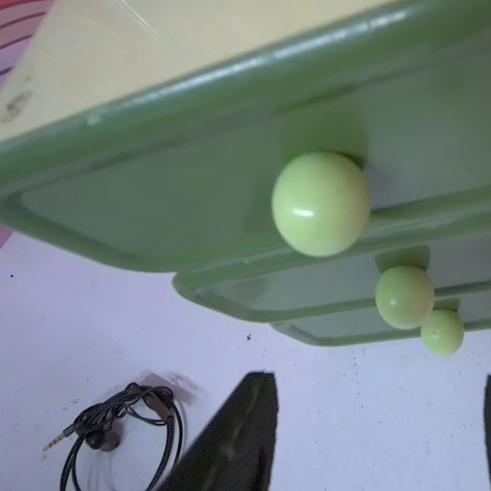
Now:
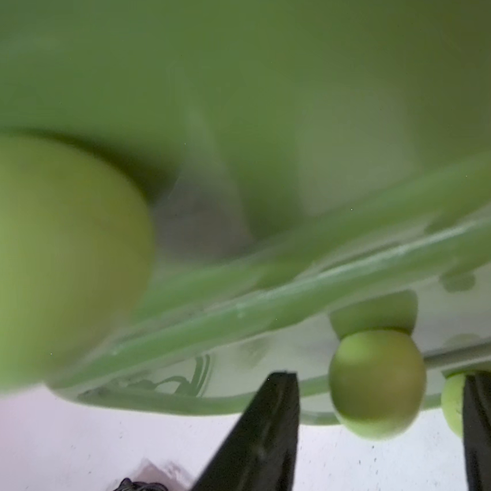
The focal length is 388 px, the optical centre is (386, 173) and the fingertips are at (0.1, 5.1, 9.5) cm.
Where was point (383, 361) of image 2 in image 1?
[412, 294]
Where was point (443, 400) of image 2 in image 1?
[423, 332]
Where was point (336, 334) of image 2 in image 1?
[378, 267]
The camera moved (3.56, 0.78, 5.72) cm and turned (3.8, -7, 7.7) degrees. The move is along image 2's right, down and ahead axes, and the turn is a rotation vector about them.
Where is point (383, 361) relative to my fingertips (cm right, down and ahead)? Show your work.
In image 1: (412, 294)
Lens distortion: small
With the camera's turn undone = (412, 294) rotated by (-3.8, 7, -7.7) degrees = (480, 317)
Shift in x = 480 − 383 = 97 px
Pixels from centre = 480 − 386 = 94 px
Depth = (focal length × move right − pixels from centre × move ahead) / shift = (388 × 3.56 − 94 × 5.72) / 97 = (1381.28 − 537.68) / 97 = 843.6 / 97 = 8.7 cm
Right of the camera ≈ -0.1 cm
Down from the camera ≈ 3.9 cm
Offset = (right, down, depth) − fingertips = (-0.1, 3.9, 8.7) − (0.1, 5.1, 9.5) = (-0.2, -1.2, -0.8) cm
Would the fingertips close on that exact spot? maybe
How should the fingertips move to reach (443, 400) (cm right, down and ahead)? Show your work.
In image 1: (423, 332)
Lens distortion: small
With the camera's turn undone = (423, 332) rotated by (-3.8, 7, -7.7) degrees = (498, 357)
Shift in x = 498 − 443 = 55 px
Pixels from centre = 498 − 386 = 112 px
Depth = (focal length × move right − pixels from centre × move ahead) / shift = (388 × 3.56 − 112 × 5.72) / 55 = (1381.28 − 640.64) / 55 = 740.64 / 55 = 13.5 cm
Right of the camera ≈ 2.0 cm
Down from the camera ≈ 7.4 cm
Offset = (right, down, depth) − fingertips = (2.0, 7.4, 13.5) − (0.1, 5.1, 9.5) = (1.9, 2.3, 4.0) cm
Would the fingertips close on that exact spot? no
